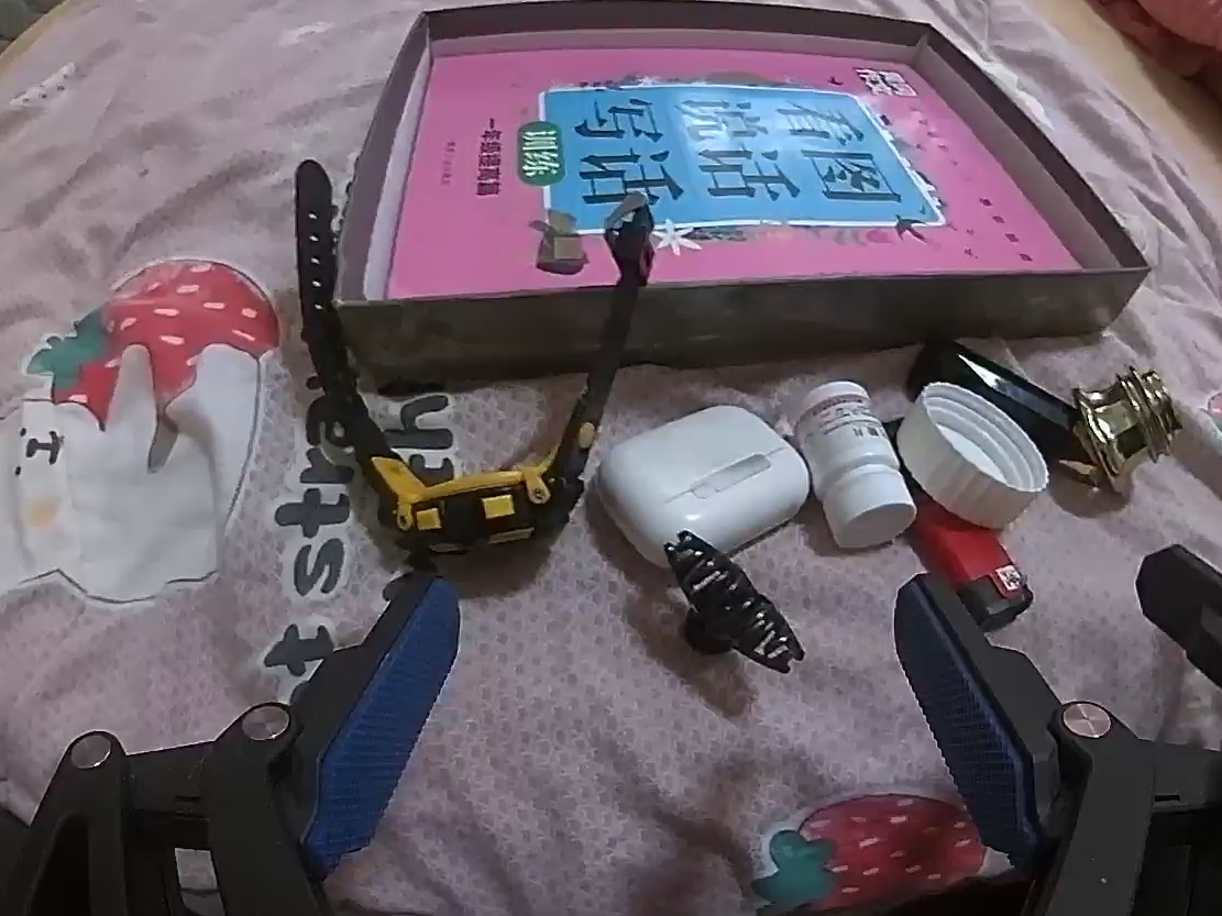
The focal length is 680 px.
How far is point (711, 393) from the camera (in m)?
0.219
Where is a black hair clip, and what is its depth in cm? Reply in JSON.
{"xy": [727, 611], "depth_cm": 16.0}
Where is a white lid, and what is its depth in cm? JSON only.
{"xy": [971, 459], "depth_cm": 19.3}
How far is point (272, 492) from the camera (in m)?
0.167
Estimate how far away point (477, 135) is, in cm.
27.8
